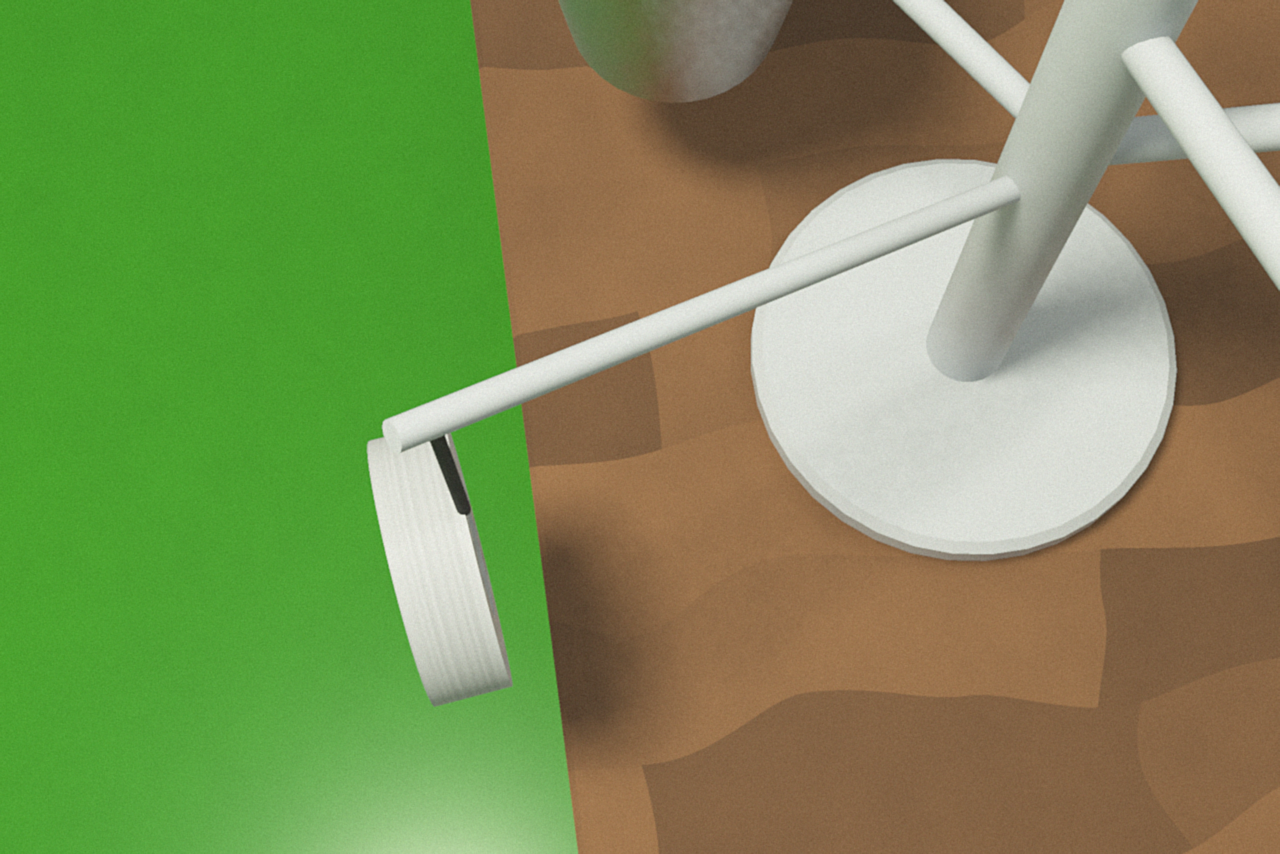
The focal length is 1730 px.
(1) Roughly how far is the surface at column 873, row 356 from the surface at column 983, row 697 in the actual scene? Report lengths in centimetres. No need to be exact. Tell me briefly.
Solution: Estimated: 11 centimetres.
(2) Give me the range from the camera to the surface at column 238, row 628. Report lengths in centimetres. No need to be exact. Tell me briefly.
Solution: Maybe 127 centimetres.
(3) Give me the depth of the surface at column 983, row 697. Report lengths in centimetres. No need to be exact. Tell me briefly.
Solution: 51 centimetres from the camera.
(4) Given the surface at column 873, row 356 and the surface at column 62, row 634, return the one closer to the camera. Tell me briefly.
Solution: The surface at column 873, row 356 is closest.
